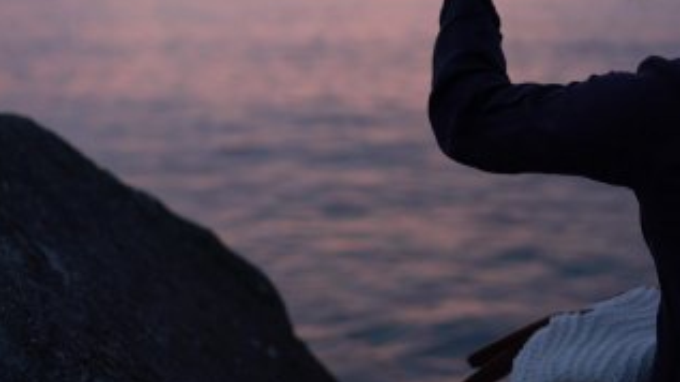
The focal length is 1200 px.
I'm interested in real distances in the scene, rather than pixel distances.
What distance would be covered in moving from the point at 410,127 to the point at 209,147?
4306 millimetres

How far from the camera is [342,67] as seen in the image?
38706 millimetres

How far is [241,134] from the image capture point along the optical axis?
78.1ft

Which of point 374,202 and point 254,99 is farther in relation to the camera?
point 254,99

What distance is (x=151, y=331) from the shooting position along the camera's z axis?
3.84m

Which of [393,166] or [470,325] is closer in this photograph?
[470,325]

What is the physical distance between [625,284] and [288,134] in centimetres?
1272

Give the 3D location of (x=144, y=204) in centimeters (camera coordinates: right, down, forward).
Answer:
(-75, 5, 481)

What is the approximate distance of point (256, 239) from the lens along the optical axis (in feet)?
47.1

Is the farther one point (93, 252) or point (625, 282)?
point (625, 282)

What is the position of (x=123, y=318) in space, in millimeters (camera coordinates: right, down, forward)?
(-640, 378, 3730)

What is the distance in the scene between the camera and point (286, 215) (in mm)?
15770

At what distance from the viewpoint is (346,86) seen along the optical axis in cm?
3261

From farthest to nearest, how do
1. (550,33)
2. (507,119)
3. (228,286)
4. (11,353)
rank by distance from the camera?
(550,33) > (228,286) > (11,353) > (507,119)

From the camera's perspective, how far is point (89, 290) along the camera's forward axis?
12.2 feet

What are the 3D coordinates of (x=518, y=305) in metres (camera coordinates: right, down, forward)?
(1.67, 1.08, 11.24)

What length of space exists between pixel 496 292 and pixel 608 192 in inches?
188

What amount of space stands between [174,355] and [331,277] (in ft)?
28.1

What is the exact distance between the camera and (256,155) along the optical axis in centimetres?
2102

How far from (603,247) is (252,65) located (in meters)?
27.8

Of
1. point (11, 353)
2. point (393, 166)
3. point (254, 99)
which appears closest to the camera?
point (11, 353)

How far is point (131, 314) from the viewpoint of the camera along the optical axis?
3.83 meters

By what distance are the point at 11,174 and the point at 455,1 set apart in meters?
2.21
